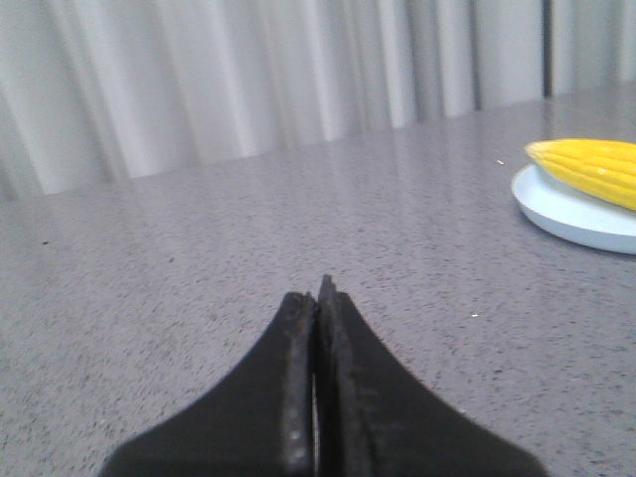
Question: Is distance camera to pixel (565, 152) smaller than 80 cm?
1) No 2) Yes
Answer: 2)

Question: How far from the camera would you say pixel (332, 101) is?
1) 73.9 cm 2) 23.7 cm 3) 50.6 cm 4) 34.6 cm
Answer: 1)

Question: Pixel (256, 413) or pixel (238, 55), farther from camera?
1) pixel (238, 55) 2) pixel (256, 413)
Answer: 1)

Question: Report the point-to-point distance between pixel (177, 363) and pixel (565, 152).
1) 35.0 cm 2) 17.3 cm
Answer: 1)

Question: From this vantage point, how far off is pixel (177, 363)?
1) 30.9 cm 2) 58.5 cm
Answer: 1)

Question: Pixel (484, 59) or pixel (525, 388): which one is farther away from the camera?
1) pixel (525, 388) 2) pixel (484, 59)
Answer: 2)

